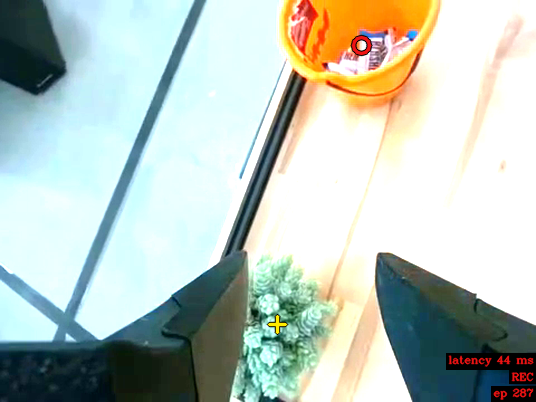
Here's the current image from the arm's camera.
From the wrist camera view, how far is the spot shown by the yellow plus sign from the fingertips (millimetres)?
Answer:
258 mm
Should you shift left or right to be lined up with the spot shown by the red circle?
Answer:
right
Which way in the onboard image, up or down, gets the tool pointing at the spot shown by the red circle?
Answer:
up
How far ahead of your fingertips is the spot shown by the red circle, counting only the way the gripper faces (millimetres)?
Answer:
413 mm
